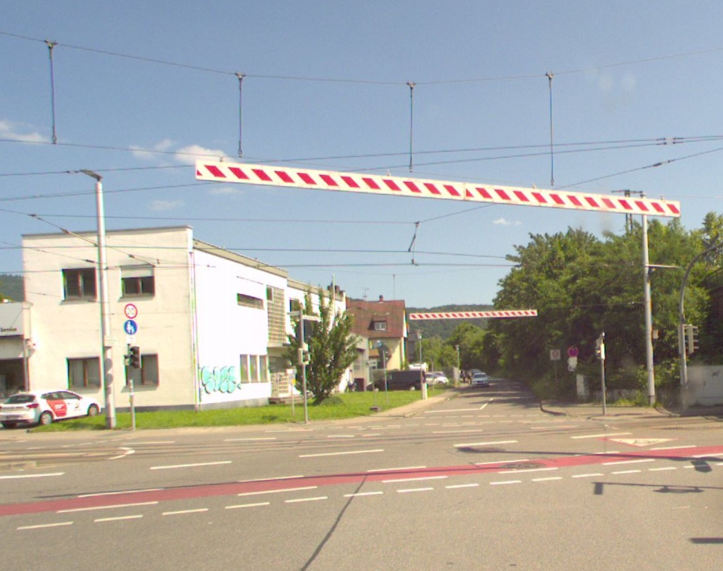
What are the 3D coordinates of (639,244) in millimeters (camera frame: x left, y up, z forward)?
(-14737, 2402, 32946)

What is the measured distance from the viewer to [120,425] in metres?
29.3

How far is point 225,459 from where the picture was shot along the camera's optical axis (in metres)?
15.2

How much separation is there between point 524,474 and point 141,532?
5.40 metres

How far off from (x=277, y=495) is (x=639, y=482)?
5.19 m

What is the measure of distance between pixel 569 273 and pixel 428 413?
602 inches

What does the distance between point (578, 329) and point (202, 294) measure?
62.5 ft

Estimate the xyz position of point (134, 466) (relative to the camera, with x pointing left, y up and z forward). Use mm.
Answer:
(4297, -3686, 14778)

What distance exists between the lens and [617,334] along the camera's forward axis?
31.3 meters

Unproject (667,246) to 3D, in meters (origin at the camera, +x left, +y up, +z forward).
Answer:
(-13.79, 2.00, 27.76)

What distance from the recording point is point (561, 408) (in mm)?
28302

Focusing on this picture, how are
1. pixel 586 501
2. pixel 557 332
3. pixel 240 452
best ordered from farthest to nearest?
pixel 557 332 > pixel 240 452 > pixel 586 501

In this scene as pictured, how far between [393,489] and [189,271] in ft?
80.7

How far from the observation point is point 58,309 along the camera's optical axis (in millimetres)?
36975

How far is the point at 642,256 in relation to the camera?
97.1 ft

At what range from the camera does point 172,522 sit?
8.19m

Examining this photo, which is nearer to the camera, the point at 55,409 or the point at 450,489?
the point at 450,489

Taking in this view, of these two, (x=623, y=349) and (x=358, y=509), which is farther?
(x=623, y=349)

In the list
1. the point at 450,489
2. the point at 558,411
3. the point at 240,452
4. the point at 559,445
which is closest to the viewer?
the point at 450,489

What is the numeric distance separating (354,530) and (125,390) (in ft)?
99.8

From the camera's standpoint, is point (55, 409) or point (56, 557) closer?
point (56, 557)

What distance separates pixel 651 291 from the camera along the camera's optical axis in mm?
28470

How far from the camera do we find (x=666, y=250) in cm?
2792
